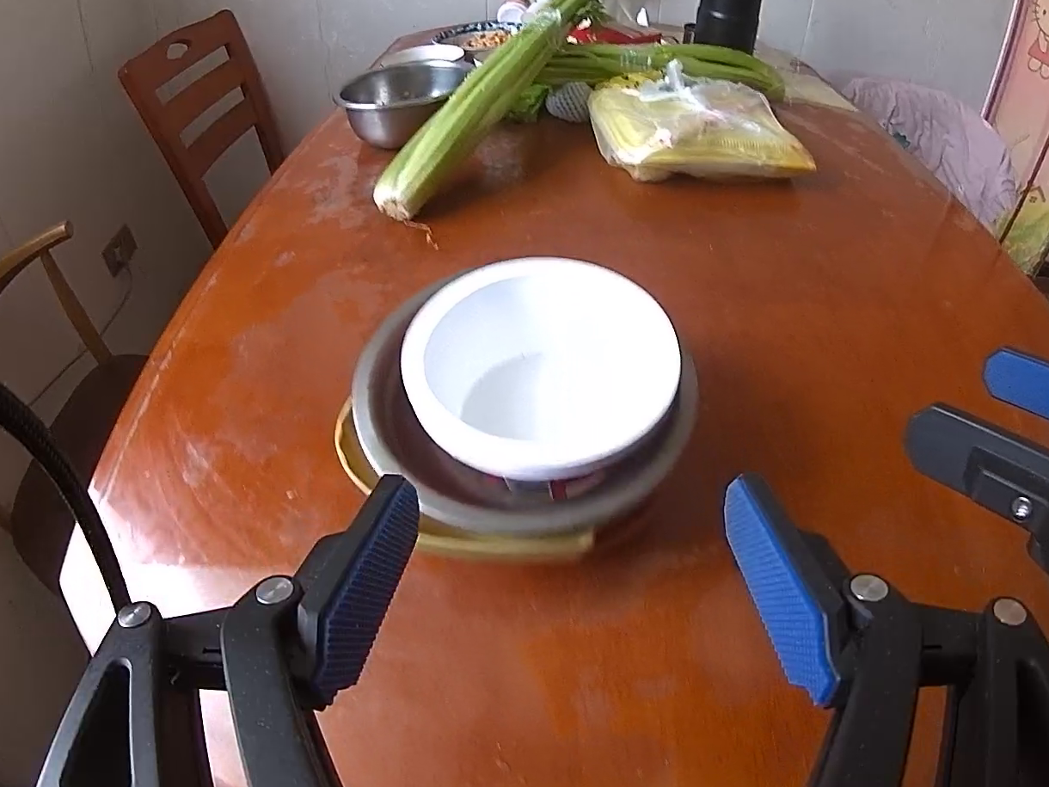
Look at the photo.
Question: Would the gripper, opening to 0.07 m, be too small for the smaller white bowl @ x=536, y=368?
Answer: yes

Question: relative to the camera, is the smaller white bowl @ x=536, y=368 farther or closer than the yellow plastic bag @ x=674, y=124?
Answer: closer

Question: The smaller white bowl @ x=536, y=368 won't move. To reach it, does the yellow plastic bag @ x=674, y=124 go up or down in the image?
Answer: down

